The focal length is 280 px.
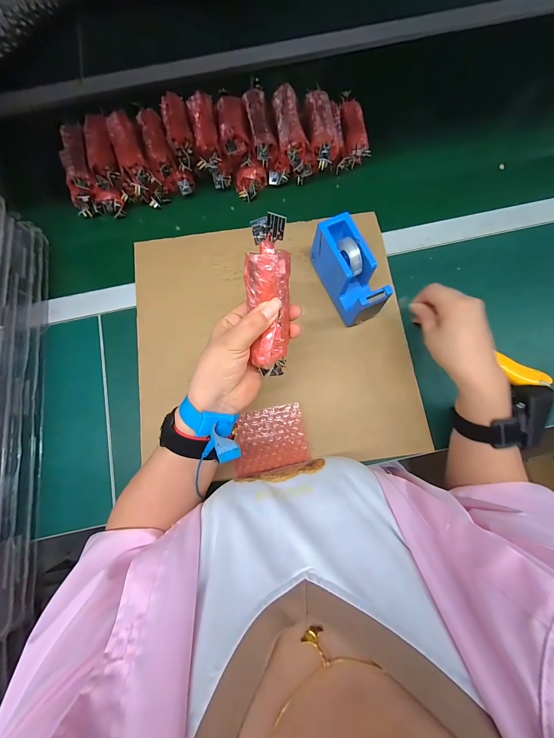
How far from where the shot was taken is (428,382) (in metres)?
0.391

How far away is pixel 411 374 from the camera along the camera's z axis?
404 millimetres

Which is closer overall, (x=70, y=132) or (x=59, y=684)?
(x=59, y=684)

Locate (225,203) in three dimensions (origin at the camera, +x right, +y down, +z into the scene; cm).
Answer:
(-9.3, -29.9, 50.6)

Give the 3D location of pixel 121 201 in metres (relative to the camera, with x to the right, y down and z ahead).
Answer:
(-0.257, -0.277, 0.463)

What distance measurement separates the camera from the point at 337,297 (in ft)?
1.308

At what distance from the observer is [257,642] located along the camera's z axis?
16.2 cm

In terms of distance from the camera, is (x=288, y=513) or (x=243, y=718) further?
(x=288, y=513)

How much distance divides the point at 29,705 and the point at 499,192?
4.179 ft

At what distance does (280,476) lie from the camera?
0.927 feet

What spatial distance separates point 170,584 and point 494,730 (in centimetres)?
18.5

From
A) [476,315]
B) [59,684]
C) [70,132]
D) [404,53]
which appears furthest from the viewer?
[404,53]

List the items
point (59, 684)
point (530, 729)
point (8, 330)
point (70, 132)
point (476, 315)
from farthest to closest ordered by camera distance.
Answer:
point (70, 132) → point (8, 330) → point (476, 315) → point (59, 684) → point (530, 729)

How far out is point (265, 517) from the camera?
0.775 feet

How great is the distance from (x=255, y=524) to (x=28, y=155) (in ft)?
3.072

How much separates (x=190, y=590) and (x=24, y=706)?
9.9 centimetres

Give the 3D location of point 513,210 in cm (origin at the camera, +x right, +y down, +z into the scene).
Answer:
(38.0, -25.5, 45.1)

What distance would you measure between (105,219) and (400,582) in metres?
0.628

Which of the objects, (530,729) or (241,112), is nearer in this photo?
(530,729)

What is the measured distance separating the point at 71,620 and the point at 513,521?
0.341 meters

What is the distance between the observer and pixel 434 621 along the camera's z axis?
15.9 centimetres

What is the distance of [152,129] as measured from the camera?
1.436 ft

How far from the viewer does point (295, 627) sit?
0.551 feet
